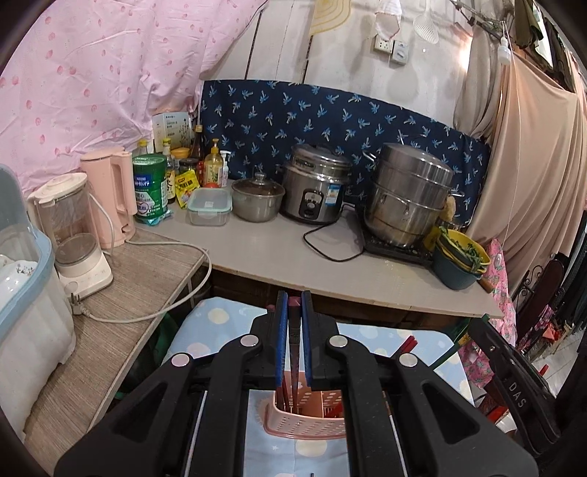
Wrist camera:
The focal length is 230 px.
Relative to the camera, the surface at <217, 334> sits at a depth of 0.413 meters.
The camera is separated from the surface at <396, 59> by 0.739 meters.
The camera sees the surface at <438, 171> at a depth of 0.558 meters.
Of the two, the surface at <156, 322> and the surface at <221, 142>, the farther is the surface at <221, 142>.
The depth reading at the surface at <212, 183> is 0.834 meters.
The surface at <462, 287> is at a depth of 0.626 meters.
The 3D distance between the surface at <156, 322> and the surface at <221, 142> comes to 0.923 meters.
